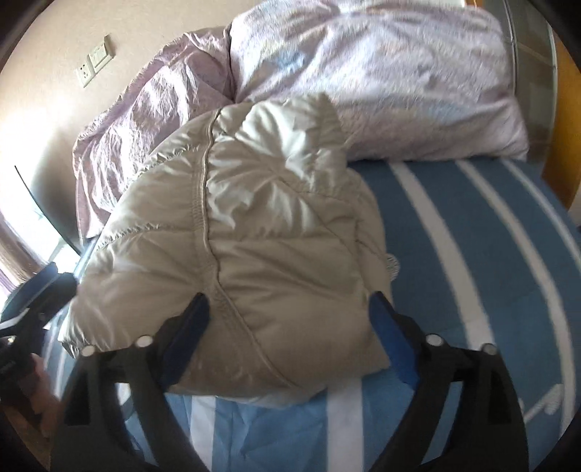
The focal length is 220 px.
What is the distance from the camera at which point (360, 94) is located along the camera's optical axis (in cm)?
25.8

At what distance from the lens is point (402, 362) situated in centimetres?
6.5

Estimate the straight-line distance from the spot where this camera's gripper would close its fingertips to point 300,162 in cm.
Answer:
8.8

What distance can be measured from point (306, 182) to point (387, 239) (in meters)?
0.144

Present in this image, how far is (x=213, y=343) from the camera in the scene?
0.092m

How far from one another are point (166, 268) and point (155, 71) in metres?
0.455

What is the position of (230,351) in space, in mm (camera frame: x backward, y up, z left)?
(-91, -52, 27)

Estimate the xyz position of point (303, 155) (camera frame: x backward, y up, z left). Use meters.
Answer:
(-0.144, 0.055, -0.010)

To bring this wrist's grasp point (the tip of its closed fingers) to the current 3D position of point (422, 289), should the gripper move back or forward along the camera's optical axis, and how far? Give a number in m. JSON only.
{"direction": "forward", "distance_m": 0.053}

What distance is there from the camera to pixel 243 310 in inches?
3.94

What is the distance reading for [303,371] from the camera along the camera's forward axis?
0.293 ft

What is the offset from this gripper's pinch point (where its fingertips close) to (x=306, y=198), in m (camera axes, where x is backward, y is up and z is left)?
(-0.001, 0.060, -0.009)

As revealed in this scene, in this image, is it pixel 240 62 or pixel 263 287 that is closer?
pixel 263 287

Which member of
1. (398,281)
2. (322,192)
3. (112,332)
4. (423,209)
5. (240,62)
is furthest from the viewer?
(240,62)

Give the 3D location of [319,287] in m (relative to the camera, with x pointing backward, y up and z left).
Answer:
(-0.110, -0.025, -0.015)

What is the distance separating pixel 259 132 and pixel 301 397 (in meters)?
0.201

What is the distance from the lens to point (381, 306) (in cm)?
9.2

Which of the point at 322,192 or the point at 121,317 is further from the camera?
the point at 322,192

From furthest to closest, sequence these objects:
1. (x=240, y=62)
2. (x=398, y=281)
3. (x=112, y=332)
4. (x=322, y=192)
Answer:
(x=240, y=62) → (x=398, y=281) → (x=322, y=192) → (x=112, y=332)

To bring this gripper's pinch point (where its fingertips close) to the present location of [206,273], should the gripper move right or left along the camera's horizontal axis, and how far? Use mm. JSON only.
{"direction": "left", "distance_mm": 45}

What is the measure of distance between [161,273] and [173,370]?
60 millimetres

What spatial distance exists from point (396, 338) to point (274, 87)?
0.379 meters

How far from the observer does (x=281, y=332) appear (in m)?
0.092

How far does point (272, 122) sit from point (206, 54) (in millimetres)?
313

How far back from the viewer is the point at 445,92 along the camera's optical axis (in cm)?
21.9

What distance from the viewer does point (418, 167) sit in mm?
305

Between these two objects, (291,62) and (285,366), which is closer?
(285,366)
